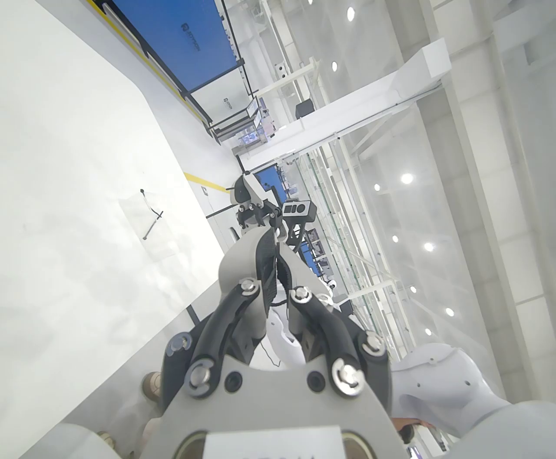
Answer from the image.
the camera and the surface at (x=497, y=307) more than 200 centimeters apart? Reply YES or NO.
YES
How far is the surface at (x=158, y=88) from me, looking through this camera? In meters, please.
2.029
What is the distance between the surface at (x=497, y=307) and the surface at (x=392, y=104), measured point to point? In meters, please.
3.070
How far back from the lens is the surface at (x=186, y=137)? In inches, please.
89.4
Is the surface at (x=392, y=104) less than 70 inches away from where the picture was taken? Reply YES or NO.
NO
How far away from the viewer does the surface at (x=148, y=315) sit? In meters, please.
0.287
